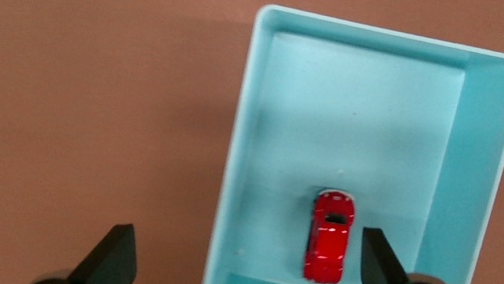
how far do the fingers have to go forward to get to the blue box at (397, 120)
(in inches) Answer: 10.6
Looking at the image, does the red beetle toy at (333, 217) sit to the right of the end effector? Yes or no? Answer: Yes
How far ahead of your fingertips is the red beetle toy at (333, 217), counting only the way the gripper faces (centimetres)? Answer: 22.7
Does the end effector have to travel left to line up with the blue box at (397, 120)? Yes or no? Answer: No
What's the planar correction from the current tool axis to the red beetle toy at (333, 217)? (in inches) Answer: right: 2.8, down: 3.6
